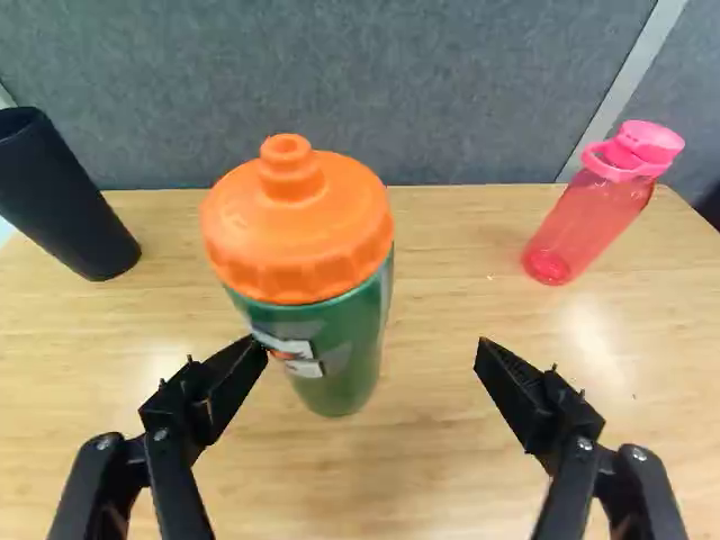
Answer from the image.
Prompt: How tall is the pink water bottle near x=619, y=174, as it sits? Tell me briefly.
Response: Its top is 16.6 cm up.

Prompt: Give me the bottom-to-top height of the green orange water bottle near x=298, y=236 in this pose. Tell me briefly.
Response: It stands 21.2 cm high.

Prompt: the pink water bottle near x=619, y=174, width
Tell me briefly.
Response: 6.5 cm, roughly.

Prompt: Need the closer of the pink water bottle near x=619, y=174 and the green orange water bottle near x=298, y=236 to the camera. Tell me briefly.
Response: The green orange water bottle is in front.

